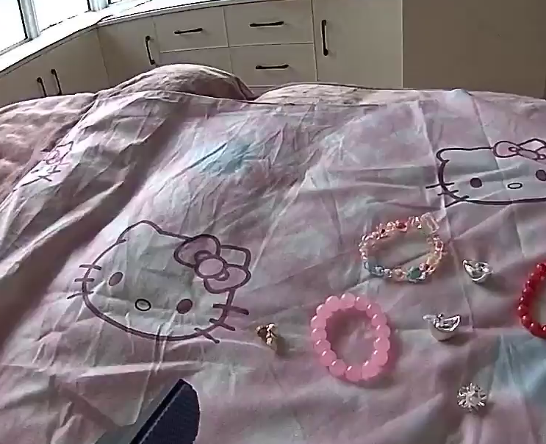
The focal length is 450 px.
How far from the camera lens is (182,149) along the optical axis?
580 millimetres

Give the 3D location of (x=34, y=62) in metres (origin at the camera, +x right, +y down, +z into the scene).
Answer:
(-1.027, -0.658, 1.614)

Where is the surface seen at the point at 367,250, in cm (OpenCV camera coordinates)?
(8.4, 2.5, 39.6)

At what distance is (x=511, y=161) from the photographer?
0.445 metres

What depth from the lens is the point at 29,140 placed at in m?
0.772

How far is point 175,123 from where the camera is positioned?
0.629 meters

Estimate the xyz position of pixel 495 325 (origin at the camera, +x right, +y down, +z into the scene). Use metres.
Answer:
(0.166, 0.078, 0.305)

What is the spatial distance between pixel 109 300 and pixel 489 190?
0.380m

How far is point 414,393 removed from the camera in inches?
10.80

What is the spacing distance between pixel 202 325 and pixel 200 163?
23.8 cm

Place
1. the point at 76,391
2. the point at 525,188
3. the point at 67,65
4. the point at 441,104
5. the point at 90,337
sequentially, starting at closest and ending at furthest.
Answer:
1. the point at 76,391
2. the point at 90,337
3. the point at 525,188
4. the point at 441,104
5. the point at 67,65

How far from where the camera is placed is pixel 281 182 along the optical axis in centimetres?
49.9

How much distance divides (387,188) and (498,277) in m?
0.159

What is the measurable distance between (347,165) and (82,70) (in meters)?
1.781

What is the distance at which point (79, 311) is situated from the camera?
36.6 centimetres

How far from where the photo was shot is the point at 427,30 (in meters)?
1.025

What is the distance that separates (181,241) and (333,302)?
16.1 cm

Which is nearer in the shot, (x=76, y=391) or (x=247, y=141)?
(x=76, y=391)

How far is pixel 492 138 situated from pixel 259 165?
28.0 cm

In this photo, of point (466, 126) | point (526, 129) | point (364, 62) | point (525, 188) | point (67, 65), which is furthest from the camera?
point (67, 65)

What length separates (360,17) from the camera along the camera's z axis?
1.376 metres

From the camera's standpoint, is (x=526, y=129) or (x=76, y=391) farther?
(x=526, y=129)

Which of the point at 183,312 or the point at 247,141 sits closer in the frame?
the point at 183,312
